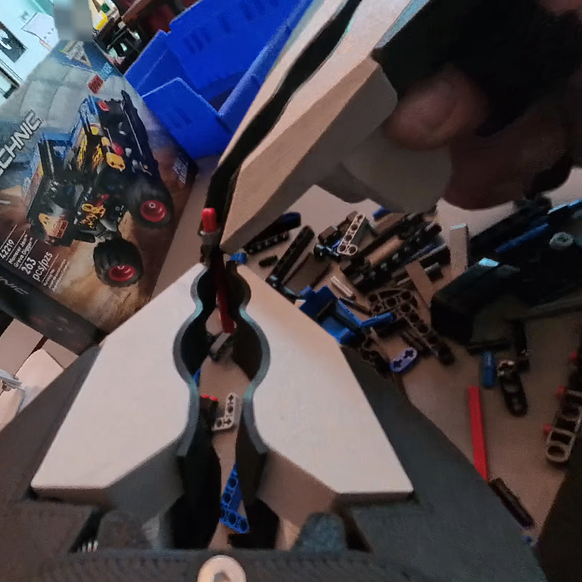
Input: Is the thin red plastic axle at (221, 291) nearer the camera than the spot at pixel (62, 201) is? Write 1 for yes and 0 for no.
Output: 1
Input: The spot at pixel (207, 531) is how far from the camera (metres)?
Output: 0.194 metres
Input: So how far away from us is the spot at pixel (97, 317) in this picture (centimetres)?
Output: 31.8 centimetres
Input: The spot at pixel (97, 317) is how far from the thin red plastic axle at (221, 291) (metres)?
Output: 0.237 metres
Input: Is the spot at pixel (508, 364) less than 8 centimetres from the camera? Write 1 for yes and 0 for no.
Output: 0
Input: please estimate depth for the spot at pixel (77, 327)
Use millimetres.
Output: 318 millimetres
